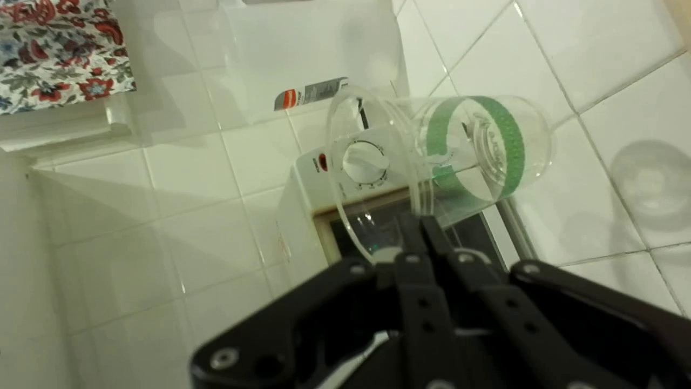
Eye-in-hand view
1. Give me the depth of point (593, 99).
~0.304 metres
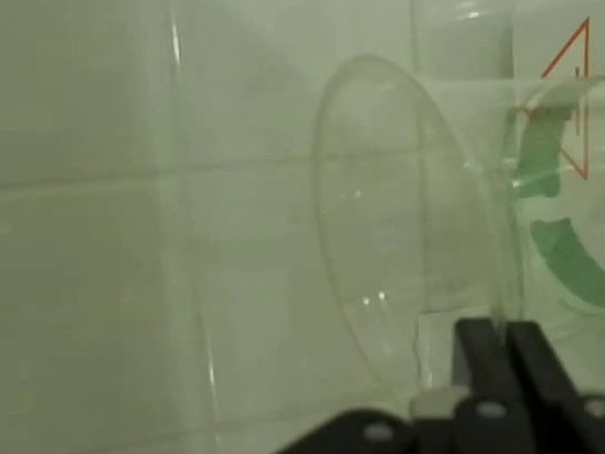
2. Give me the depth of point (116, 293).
~0.332 metres
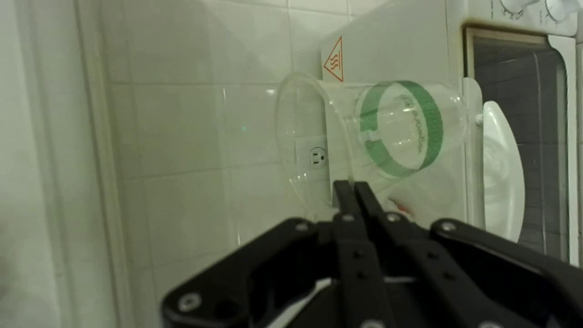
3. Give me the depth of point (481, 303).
~0.076 metres
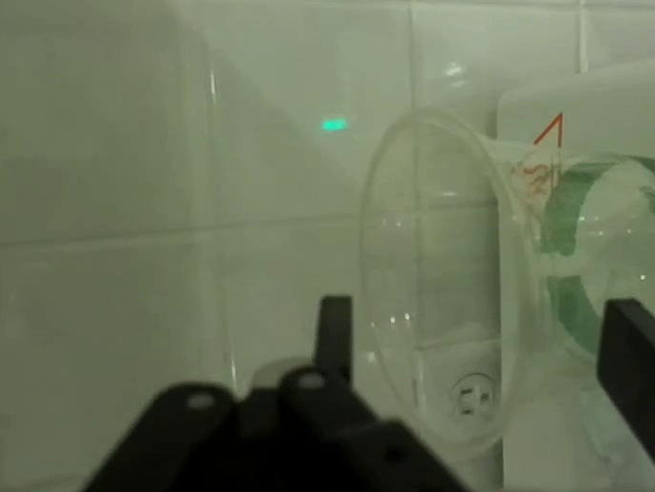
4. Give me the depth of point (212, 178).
~0.339 metres
